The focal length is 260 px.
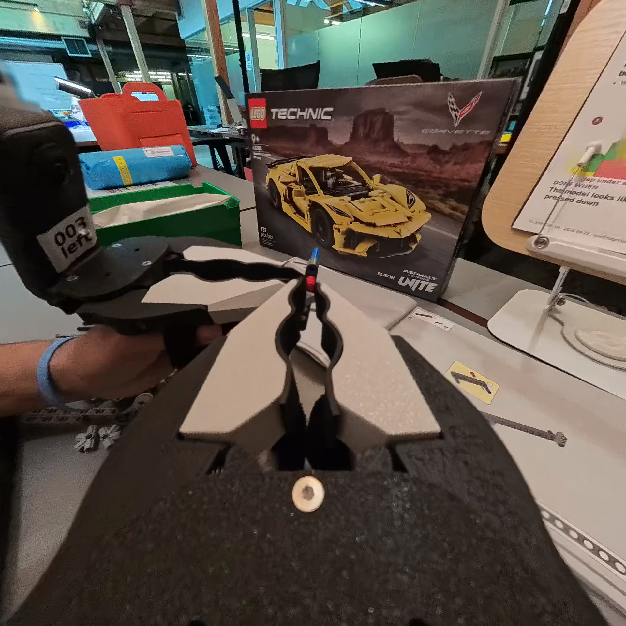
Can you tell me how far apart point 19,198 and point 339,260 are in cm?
39.9

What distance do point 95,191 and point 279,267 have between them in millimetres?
1196

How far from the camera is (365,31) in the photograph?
3.628m

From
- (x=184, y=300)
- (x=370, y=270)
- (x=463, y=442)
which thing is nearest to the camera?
(x=463, y=442)

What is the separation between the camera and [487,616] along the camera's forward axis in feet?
0.121

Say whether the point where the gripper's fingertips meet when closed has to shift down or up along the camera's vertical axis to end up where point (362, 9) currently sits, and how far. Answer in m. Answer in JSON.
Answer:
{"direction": "up", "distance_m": 4.379}

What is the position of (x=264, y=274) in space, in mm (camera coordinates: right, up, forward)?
(-32, 26, 176)

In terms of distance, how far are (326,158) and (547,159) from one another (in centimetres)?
26.7

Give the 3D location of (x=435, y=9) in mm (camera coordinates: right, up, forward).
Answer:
(1415, 3509, 3035)

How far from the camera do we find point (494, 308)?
1.305 ft

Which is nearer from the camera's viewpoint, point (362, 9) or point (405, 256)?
point (405, 256)

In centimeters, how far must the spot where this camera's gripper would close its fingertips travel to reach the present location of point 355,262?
32.3

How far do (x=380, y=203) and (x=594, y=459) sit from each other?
35.6 centimetres

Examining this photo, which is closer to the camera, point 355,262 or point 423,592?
point 423,592

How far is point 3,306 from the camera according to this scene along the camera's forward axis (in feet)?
1.372

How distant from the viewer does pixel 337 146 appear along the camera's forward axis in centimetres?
38.1

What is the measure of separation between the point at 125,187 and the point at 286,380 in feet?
4.248

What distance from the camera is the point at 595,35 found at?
239 mm

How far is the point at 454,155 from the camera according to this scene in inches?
12.09

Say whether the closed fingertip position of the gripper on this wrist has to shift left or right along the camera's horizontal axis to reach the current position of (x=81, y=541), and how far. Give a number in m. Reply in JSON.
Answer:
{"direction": "left", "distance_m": 0.040}

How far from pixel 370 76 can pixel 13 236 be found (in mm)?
5011

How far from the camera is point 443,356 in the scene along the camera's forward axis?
0.317 metres

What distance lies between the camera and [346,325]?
0.100 meters

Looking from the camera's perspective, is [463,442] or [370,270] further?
[370,270]

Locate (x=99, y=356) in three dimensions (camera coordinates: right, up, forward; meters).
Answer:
(-0.152, -0.031, 0.188)

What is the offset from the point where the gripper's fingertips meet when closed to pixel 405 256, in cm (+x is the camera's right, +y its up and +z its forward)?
(14.1, 7.2, 24.8)

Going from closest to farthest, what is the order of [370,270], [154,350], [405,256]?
[154,350] < [405,256] < [370,270]
